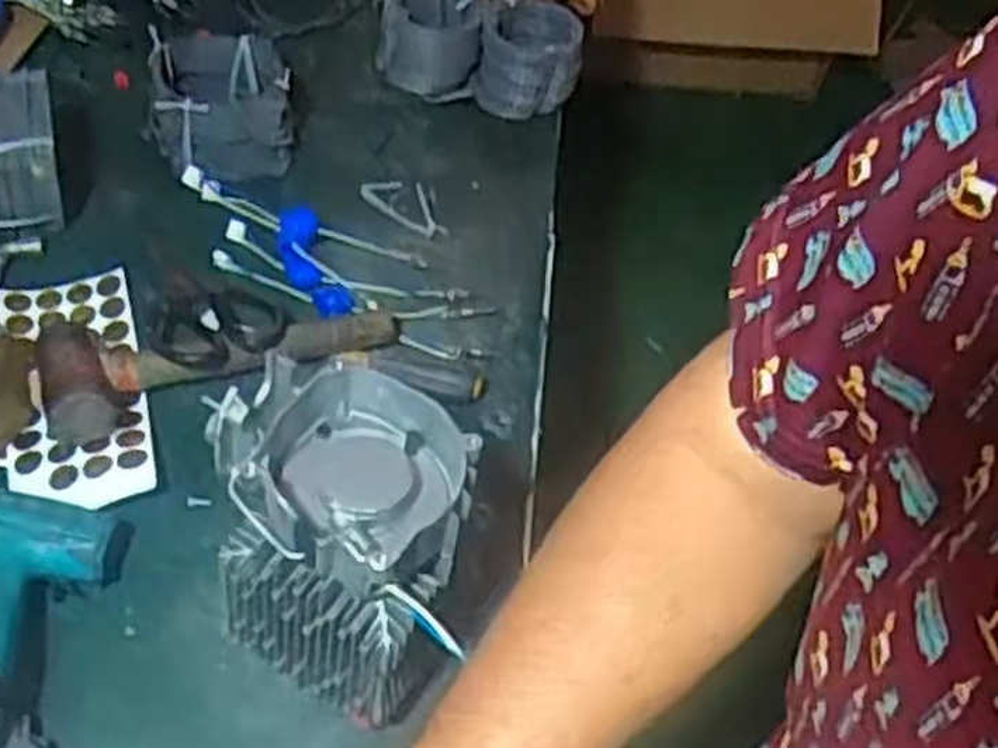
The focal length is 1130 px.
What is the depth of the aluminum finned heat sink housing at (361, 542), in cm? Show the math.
Edges: (356, 359), (356, 720)
Real size ≈ 21.8 cm
Size in the image = 720 − 359 = 361 px
Depth = focal length × real size / size in the image = 1130 × 21.8 / 361 = 68.2 cm
